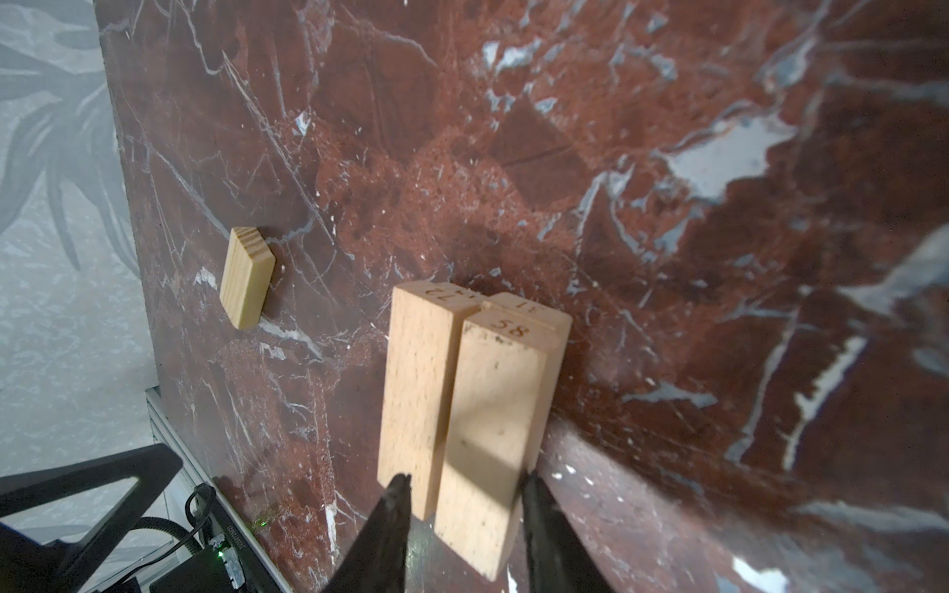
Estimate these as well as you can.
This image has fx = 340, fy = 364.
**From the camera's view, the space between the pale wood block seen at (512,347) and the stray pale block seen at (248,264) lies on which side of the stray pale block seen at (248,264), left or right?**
Right.

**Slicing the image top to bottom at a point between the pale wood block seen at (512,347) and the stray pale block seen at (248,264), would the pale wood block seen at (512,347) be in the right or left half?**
Right.

